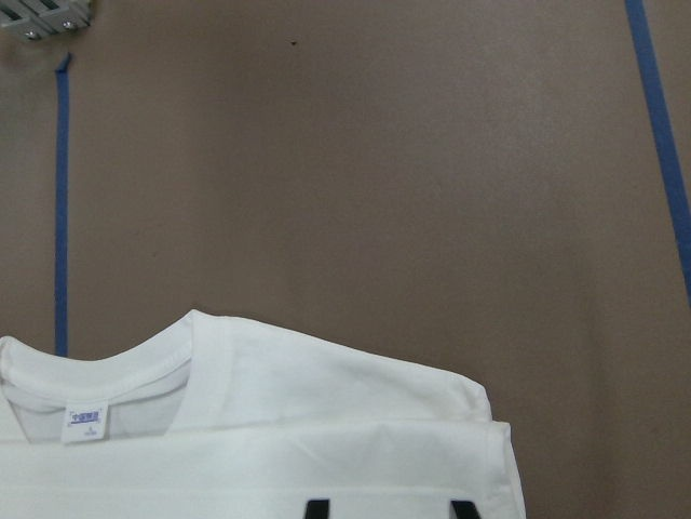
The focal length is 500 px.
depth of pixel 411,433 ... 11.1 inches
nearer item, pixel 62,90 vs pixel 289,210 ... pixel 289,210
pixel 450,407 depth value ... 11.0 inches
